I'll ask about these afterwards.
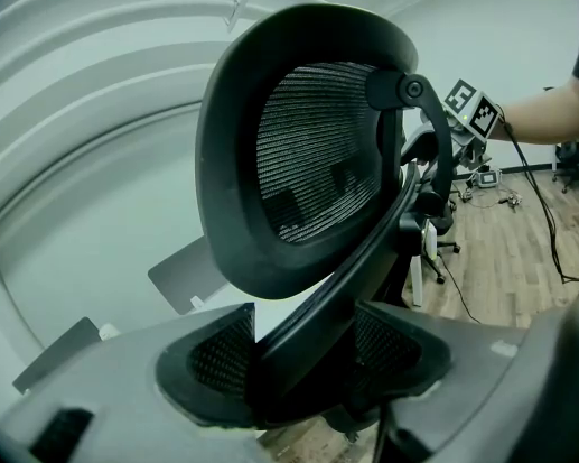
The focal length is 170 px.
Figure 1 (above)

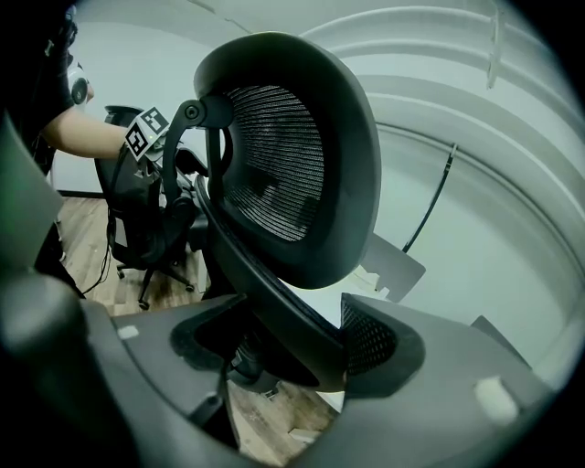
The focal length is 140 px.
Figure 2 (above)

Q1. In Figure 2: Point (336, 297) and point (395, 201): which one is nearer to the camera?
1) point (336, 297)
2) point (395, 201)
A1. 1) point (336, 297)

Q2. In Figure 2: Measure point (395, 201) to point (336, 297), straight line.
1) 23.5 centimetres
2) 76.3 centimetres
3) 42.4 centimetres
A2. 2) 76.3 centimetres

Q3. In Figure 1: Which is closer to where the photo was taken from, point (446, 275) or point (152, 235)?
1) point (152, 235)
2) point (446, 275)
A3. 1) point (152, 235)

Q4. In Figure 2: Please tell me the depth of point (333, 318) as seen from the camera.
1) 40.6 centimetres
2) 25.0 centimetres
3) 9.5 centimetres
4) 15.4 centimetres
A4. 1) 40.6 centimetres

